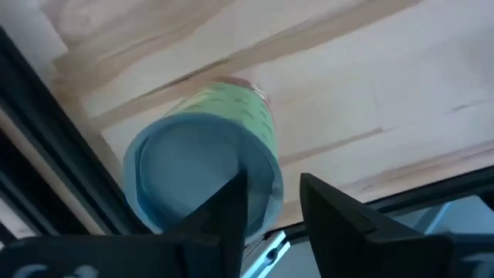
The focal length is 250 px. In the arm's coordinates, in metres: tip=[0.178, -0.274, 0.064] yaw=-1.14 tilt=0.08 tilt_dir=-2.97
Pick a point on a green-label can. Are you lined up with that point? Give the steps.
Green-label can: pixel (205, 177)
Spot straight below the gripper: (272, 185)
Error right in the picture ≈ -0.028 m
Error up in the picture ≈ 0.006 m
Picture right, in the arm's axes = (cos(yaw), sin(yaw)) = (cos(-1.14), sin(-1.14)) = (0.418, -0.909)
Picture up, in the arm's axes = (-sin(yaw), cos(yaw)) = (0.909, 0.418)
Move = error right · picture right + error up · picture up = -0.028 · (0.418, -0.909) + 0.006 · (0.909, 0.418) = (-0.006, 0.028) m
Goal = tip + move = (0.178, -0.274) + (-0.006, 0.028) = (0.172, -0.246) m
Length of the move = √((-0.006)² + 0.028²) = 0.029 m
Lined up (within 0.02 m)? 0.029 ≥ 0.02, so no
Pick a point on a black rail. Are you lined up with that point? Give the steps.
Black rail: pixel (46, 154)
Spot straight below the gripper: (272, 185)
Error right in the picture ≈ -0.156 m
Error up in the picture ≈ -0.017 m (as if seen from straight overhead; perspective puts the point's pixel above the landing spot)
Picture right, in the arm's axes = (cos(yaw), sin(yaw)) = (cos(-1.14), sin(-1.14)) = (0.418, -0.909)
Picture up, in the arm's axes = (-sin(yaw), cos(yaw)) = (0.909, 0.418)
Move = error right · picture right + error up · picture up = -0.156 · (0.418, -0.909) + (-0.017) · (0.909, 0.418) = (-0.081, 0.135) m
Goal = tip + move = (0.178, -0.274) + (-0.081, 0.135) = (0.097, -0.139) m
Length of the move = √((-0.081)² + 0.135²) = 0.157 m
Lined up (within 0.02 m)? 0.157 ≥ 0.02, so no
